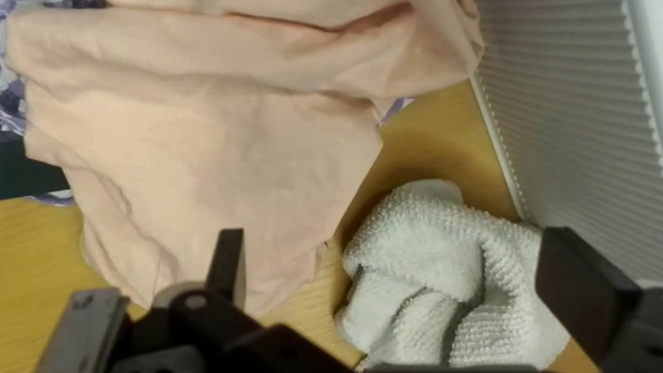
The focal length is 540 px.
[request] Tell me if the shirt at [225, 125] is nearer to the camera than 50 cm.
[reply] Yes
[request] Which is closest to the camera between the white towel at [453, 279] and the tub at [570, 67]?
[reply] The tub
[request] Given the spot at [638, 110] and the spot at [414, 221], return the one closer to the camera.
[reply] The spot at [638, 110]
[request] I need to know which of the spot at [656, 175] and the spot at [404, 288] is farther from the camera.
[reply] The spot at [404, 288]
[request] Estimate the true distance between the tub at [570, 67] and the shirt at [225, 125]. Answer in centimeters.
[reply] ~17.0 cm
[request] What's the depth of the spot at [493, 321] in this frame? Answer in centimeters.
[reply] ~34.2 cm
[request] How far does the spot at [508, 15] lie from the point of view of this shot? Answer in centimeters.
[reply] ~27.4 cm
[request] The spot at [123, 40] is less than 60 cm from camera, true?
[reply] Yes
